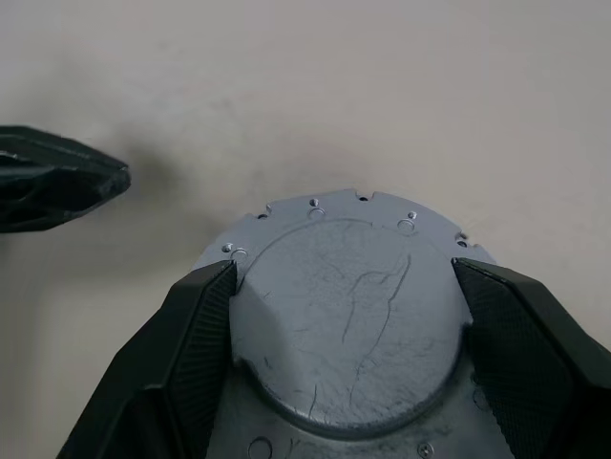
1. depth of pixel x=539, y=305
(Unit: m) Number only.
0.069
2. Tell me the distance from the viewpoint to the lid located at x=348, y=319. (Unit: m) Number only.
0.087
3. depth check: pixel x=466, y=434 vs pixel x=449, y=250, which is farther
pixel x=449, y=250
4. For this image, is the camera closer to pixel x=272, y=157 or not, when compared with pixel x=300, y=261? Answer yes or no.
no
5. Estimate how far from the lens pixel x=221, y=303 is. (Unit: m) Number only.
0.084
